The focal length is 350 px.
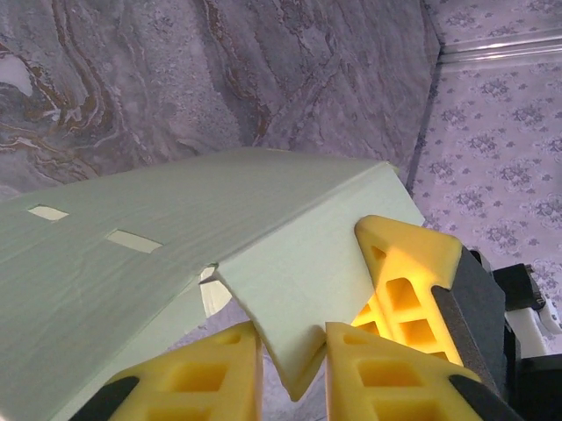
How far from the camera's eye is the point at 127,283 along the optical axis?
8.8 cm

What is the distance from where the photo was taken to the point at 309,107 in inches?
15.43

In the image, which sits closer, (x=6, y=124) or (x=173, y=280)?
(x=173, y=280)

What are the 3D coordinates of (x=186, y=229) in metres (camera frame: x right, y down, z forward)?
(-0.032, 0.006, 0.110)

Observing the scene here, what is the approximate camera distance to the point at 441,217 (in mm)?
680

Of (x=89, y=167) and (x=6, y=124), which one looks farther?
(x=89, y=167)

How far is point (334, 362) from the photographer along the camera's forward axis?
0.067m

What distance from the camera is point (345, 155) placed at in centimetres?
46.7

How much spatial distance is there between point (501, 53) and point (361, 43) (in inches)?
15.72

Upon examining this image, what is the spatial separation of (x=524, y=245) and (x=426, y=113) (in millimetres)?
335

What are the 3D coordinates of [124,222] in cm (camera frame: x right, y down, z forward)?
(-5.7, 0.4, 12.2)

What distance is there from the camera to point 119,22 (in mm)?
226

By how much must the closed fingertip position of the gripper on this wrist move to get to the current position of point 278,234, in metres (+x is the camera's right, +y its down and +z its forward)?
(-0.003, -0.028, 0.010)

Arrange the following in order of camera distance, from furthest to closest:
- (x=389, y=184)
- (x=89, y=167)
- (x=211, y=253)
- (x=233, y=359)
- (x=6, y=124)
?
(x=89, y=167) → (x=6, y=124) → (x=389, y=184) → (x=211, y=253) → (x=233, y=359)

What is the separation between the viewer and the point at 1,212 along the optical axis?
0.149 metres

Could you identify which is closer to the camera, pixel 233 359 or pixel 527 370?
pixel 233 359

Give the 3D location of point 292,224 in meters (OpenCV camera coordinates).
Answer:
(0.002, 0.004, 0.109)

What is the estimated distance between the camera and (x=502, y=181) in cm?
63.1

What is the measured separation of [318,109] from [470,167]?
0.421m

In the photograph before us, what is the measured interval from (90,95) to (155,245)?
0.553 feet

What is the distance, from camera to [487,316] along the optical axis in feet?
0.382

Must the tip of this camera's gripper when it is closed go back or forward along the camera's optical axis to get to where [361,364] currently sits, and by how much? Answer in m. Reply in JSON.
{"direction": "back", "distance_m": 0.024}

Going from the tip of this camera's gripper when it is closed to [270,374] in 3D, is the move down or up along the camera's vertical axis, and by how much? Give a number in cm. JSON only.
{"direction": "down", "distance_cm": 16.2}

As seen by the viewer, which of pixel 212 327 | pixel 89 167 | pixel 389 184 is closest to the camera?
pixel 389 184

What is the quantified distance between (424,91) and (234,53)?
473mm

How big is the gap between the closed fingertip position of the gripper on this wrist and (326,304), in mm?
16

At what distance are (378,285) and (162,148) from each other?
0.205 metres
